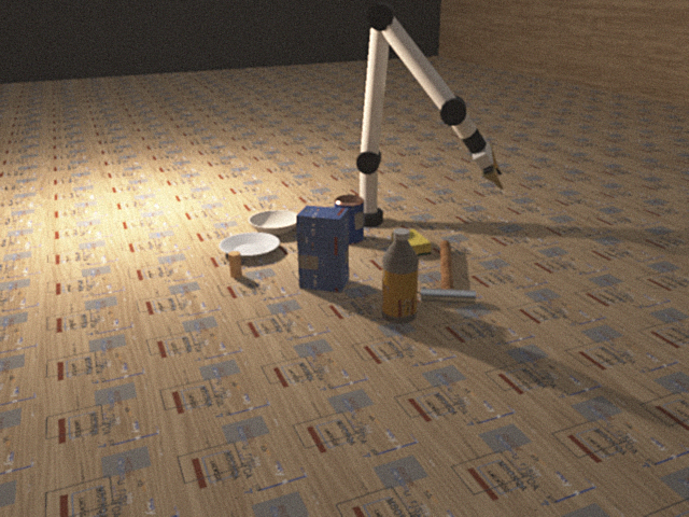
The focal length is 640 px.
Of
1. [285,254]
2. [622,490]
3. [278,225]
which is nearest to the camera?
[622,490]

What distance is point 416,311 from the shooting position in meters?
1.241

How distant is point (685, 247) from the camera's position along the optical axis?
1.553 metres

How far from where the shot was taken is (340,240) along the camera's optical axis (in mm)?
1300

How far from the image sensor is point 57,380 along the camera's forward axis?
106.6 cm

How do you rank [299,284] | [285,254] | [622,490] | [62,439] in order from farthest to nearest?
[285,254] → [299,284] → [62,439] → [622,490]

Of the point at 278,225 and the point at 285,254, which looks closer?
the point at 285,254

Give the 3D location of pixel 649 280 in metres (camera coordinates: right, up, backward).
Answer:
(0.667, -0.048, -1.388)

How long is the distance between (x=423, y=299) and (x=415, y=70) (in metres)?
0.553

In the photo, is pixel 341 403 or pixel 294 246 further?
pixel 294 246

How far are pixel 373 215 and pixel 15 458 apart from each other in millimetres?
1031

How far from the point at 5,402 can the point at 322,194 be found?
1.135 metres

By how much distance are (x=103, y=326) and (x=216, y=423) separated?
400 mm

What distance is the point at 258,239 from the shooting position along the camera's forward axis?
5.235 ft

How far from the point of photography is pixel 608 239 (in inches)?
63.05

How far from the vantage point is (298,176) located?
2.134 m

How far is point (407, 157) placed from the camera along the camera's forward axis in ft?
7.649

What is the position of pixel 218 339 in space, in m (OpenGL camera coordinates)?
(-0.235, -0.151, -1.180)

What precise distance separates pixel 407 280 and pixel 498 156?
129.6cm

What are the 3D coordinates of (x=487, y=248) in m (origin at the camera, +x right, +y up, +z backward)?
(0.350, 0.025, -1.559)

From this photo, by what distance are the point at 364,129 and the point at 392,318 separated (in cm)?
58.8

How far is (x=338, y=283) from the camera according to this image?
134.0 cm

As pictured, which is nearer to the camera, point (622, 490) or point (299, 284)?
point (622, 490)
